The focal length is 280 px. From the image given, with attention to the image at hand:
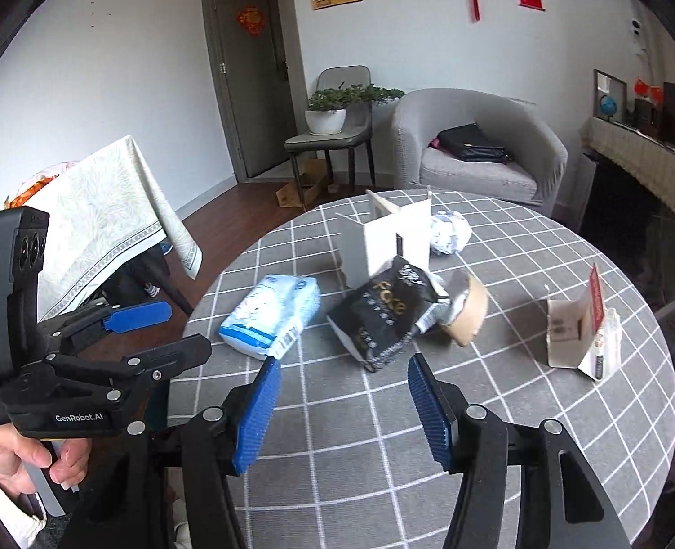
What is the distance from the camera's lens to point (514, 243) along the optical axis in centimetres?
26.4

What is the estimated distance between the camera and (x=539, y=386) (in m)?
0.137

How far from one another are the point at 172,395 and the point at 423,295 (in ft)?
0.645

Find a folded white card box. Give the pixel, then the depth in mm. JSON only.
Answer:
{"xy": [389, 236], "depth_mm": 193}

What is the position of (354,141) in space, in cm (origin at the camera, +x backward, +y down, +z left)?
(-121.9, -64.0, -8.0)

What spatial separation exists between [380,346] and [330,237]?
0.567ft

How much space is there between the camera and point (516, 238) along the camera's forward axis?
27.1 centimetres

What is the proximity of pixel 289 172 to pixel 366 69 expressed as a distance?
1199 millimetres

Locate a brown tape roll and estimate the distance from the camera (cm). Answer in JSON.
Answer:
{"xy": [468, 310], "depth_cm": 16.2}

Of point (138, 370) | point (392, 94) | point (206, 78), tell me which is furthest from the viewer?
point (206, 78)

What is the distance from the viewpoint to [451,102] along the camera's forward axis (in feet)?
3.729

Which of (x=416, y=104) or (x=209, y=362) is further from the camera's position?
(x=416, y=104)

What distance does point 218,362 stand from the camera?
0.191m

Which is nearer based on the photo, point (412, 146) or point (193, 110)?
point (412, 146)

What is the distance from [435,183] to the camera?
3.139 ft

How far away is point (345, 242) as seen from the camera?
20.2cm

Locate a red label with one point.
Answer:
(597,300)

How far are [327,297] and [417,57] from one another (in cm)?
157.9

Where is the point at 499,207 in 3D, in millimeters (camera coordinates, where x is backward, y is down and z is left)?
(-333, -97, -226)

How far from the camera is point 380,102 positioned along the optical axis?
4.165ft

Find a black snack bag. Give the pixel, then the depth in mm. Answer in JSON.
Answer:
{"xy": [383, 312], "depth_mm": 178}

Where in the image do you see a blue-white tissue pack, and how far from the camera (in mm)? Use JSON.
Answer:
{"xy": [273, 314], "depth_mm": 206}

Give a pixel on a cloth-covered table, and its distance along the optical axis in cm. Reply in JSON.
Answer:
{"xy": [111, 218], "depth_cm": 47.3}
